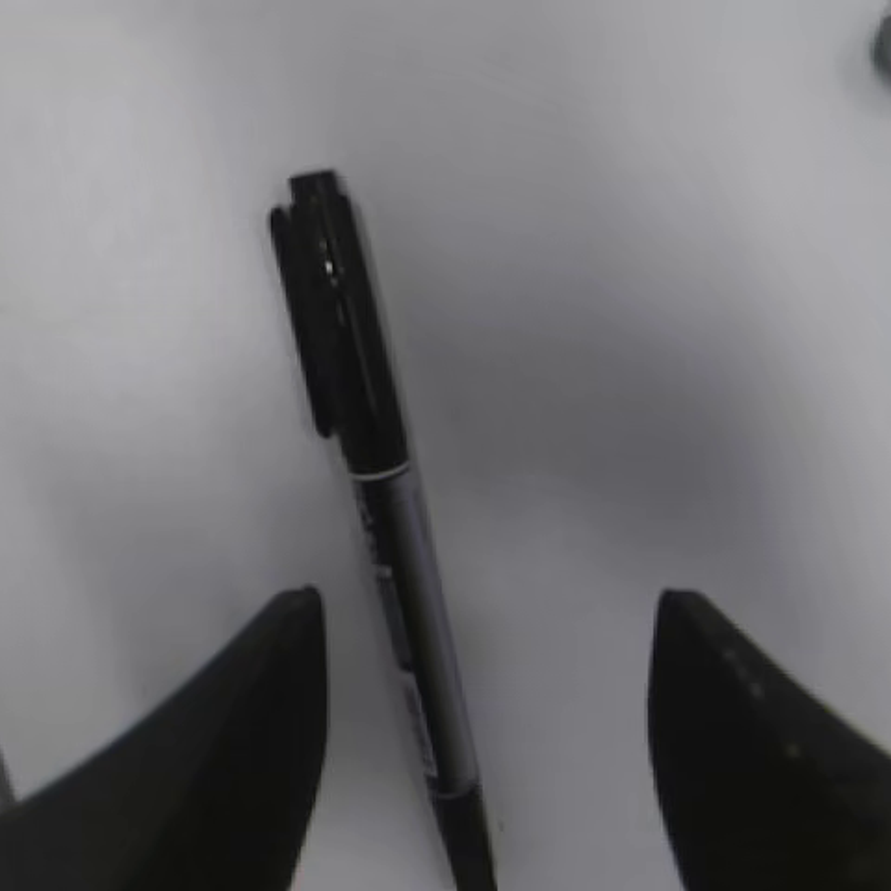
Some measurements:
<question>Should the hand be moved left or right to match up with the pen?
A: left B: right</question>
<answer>A</answer>
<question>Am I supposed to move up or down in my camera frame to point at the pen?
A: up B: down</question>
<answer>A</answer>
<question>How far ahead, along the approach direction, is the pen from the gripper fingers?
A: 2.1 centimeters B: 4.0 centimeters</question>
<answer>B</answer>
